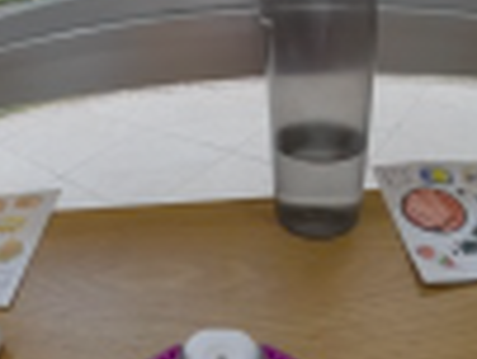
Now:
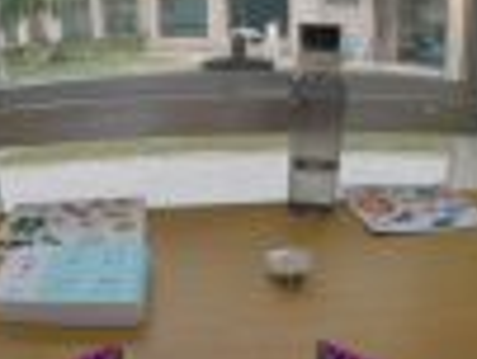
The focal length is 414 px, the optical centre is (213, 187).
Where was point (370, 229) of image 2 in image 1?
[418, 272]
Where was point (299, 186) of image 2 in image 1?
[291, 179]
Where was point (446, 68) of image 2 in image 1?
out of view
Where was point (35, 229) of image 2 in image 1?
out of view
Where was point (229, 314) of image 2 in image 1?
out of view
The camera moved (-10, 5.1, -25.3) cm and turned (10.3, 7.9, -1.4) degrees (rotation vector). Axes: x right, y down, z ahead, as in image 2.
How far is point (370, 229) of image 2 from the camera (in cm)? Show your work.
Match in image 1: (418, 272)
Lens distortion: too large to triangulate
Estimated depth ~ 50.5 cm
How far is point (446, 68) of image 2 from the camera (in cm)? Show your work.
Match in image 1: out of view, so can't triangulate
Estimated depth ~ 64.4 cm
